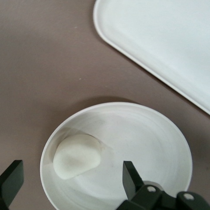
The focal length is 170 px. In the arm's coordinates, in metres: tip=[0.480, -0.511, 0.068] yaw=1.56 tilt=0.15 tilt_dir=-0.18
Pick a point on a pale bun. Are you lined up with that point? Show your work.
Pale bun: at (76, 155)
Where the gripper would land: (76, 148)
Gap right in the picture ~ 0.001 m
Gap up in the picture ~ -0.008 m
Picture right, in the arm's axes = (cos(yaw), sin(yaw)) = (cos(1.56), sin(1.56)) = (0.011, 1.000)
Picture up, in the arm's axes = (-sin(yaw), cos(yaw)) = (-1.000, 0.011)
Move = gap right * picture right + gap up * picture up = 0.001 * (0.011, 1.000) + (-0.008) * (-1.000, 0.011) = (0.008, 0.001) m
Target = tip + move = (0.480, -0.511) + (0.008, 0.001) = (0.488, -0.510) m
Distance to move = sqrt(0.008**2 + 0.001**2) = 0.008 m
Lined up (within 0.02 m)? 0.008 < 0.02, so yes
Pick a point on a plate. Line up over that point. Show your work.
Plate: at (152, 149)
Where the gripper would land: (76, 148)
Gap right in the picture ~ 0.103 m
Gap up in the picture ~ -0.014 m
Picture right, in the arm's axes = (cos(yaw), sin(yaw)) = (cos(1.56), sin(1.56)) = (0.011, 1.000)
Picture up, in the arm's axes = (-sin(yaw), cos(yaw)) = (-1.000, 0.011)
Move = gap right * picture right + gap up * picture up = 0.103 * (0.011, 1.000) + (-0.014) * (-1.000, 0.011) = (0.015, 0.103) m
Target = tip + move = (0.480, -0.511) + (0.015, 0.103) = (0.495, -0.408) m
Distance to move = sqrt(0.015**2 + 0.103**2) = 0.104 m
Already lined up (within 0.02 m)? 0.104 >= 0.02, so no
